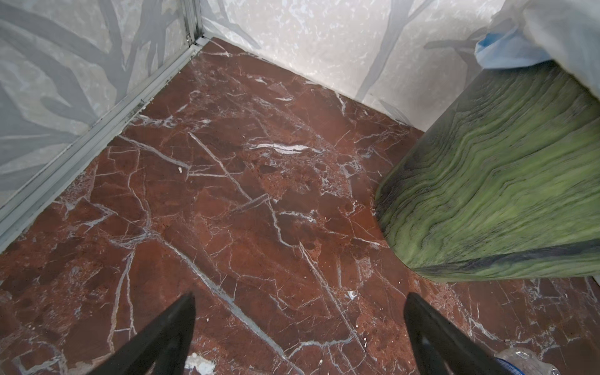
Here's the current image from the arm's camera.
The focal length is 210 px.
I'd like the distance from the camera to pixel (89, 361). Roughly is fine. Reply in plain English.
The depth is 19 cm.
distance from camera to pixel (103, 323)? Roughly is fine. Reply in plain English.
Approximately 21 cm.
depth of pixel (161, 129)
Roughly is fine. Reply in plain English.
Depth: 31 cm.
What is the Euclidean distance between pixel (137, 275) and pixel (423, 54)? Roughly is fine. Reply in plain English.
Roughly 54 cm.
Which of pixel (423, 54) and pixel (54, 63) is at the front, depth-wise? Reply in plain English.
Pixel (54, 63) is closer to the camera.
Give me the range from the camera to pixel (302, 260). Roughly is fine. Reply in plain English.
Its depth is about 28 cm.
